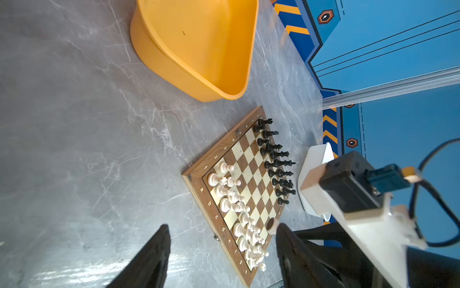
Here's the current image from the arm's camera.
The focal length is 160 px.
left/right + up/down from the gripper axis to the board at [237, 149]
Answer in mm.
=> Right: 27 millimetres, down: 57 millimetres
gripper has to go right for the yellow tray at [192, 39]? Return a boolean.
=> False
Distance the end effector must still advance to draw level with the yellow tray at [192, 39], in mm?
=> 237 millimetres
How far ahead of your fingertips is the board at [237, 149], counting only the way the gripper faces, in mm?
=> 196 millimetres
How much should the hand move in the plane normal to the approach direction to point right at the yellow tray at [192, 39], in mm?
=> Left: 47 millimetres, up: 108 millimetres
